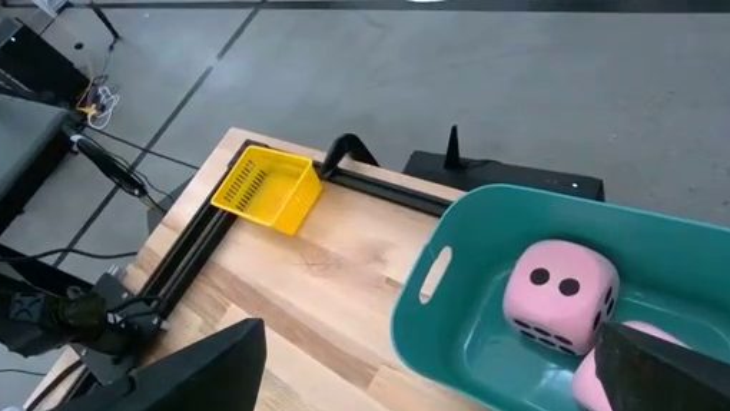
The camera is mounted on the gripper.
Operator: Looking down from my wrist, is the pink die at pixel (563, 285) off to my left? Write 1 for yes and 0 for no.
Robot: 0
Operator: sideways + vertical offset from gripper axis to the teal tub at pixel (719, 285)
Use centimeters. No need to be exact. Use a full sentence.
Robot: The in-plane displacement from the gripper axis to the teal tub at pixel (719, 285) amounts to 26 cm to the right and 10 cm down.
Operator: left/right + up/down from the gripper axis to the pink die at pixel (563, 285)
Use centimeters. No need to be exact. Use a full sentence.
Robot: Aligning the claw with the pink die at pixel (563, 285) in gripper coordinates takes 14 cm to the right and 11 cm down.
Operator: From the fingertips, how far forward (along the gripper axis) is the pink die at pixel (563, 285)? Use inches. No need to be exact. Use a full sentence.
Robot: To be level with the pink die at pixel (563, 285), the gripper must still advance 11 in.
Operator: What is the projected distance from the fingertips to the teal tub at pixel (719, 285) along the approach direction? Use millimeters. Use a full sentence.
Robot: The forward offset of the teal tub at pixel (719, 285) from the gripper's fingertips along the gripper's axis is 247 mm.
